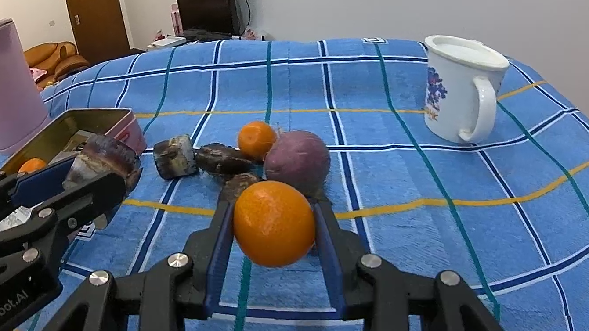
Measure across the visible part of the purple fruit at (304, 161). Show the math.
True size ≈ 4.4 cm
Opposite edges: (271, 147), (328, 172)
Size in the image = √((328 - 271)² + (172 - 147)²) = 62 px
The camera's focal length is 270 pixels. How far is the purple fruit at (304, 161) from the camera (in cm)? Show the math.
Depth = focal length · true size / size in the image = 270 · 4.4 / 62 = 19.2 cm
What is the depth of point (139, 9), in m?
3.085
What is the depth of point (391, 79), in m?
0.321
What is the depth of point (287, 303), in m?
0.137
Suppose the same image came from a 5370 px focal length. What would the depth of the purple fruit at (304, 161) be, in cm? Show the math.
Depth = focal length · true size / size in the image = 5370 · 4.4 / 62 = 381.1 cm
